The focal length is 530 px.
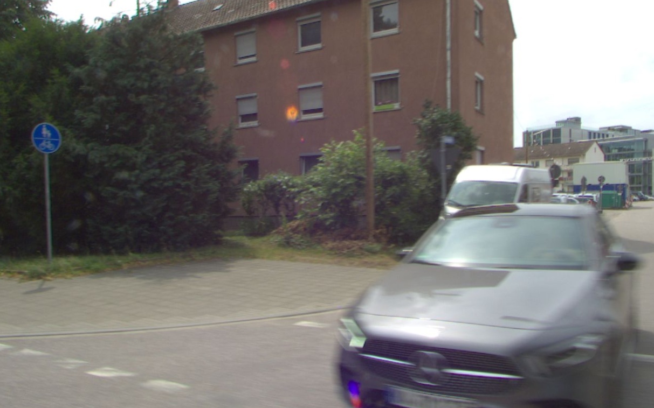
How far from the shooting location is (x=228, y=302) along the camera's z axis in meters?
8.42

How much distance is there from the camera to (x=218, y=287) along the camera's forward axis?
383 inches

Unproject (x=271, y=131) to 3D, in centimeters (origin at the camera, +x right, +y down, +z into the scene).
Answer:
(-245, -307, 2331)

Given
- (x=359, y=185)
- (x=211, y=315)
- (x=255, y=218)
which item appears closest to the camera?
(x=211, y=315)

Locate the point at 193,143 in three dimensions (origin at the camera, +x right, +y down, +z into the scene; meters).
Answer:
(-3.71, -1.62, 14.69)

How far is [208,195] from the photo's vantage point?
14575 millimetres

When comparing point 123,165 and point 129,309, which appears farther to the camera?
point 123,165

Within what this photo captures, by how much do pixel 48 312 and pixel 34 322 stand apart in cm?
55

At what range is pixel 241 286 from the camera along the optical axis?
9.82 metres

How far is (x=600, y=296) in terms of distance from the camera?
336 centimetres

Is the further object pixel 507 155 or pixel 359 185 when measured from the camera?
pixel 507 155

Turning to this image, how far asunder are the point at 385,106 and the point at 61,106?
11403 millimetres

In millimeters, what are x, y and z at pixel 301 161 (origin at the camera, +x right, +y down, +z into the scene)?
(-1131, -1726, 22660)

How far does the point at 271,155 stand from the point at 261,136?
988 millimetres

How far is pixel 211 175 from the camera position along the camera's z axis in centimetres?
1548

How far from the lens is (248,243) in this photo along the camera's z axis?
1665cm

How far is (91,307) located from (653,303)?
835cm

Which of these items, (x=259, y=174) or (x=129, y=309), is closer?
(x=129, y=309)

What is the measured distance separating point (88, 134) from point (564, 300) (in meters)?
13.7

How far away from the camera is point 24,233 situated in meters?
14.7

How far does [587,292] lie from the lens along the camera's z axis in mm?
3422

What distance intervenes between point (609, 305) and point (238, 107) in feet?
73.2

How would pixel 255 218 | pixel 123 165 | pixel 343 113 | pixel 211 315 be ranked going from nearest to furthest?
pixel 211 315
pixel 123 165
pixel 255 218
pixel 343 113
